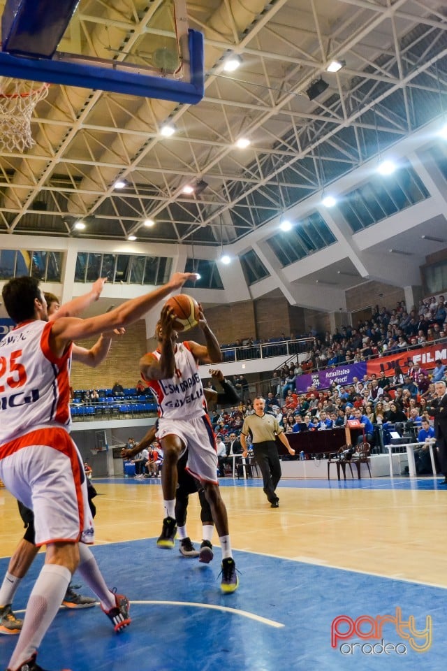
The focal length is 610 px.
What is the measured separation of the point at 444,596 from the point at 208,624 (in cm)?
143

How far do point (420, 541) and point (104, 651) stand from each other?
3.52m

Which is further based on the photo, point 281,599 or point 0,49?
point 0,49

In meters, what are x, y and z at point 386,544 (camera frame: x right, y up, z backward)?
(1.52, -1.95, -5.66)

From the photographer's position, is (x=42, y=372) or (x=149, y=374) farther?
(x=149, y=374)

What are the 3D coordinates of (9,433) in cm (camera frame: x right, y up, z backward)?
(-107, -49, -303)

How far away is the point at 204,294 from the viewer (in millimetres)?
33781

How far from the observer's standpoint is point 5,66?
517cm

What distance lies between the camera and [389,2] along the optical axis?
14.8m

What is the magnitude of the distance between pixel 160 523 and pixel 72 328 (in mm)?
6804

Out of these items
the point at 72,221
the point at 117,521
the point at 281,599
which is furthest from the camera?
the point at 72,221

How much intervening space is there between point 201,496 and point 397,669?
3.86 m

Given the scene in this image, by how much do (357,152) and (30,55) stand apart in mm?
20486

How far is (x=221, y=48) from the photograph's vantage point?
15453mm

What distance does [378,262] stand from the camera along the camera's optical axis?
2655cm

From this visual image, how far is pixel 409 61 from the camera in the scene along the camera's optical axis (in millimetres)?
18656

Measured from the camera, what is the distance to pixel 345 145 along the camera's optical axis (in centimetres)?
2448

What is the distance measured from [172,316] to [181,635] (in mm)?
2074

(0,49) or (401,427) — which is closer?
(0,49)

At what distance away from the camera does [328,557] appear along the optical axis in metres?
5.25

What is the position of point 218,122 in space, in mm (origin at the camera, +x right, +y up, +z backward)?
(-171, 8027, -22875)

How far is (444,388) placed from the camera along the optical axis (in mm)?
11016

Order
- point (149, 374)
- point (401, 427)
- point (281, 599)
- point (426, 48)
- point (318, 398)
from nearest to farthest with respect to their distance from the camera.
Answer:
point (281, 599) < point (149, 374) < point (401, 427) < point (426, 48) < point (318, 398)
